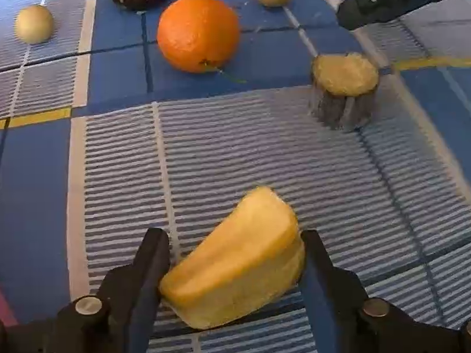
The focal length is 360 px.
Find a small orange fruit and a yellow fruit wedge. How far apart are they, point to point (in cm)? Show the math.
Small orange fruit: pixel (199, 29), depth: about 16.1 cm
Yellow fruit wedge: pixel (250, 257), depth: about 9.1 cm
Difference in the image plane: about 8.6 cm
Depth difference = 16.1 - 9.1 = 7.0 cm
Total distance = sqrt(difference in the image plane^2 + depth difference^2) = sqrt(8.6^2 + 7.0^2) = 11.1 cm
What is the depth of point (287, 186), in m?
0.146
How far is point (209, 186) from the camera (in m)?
0.145
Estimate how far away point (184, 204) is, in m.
0.139
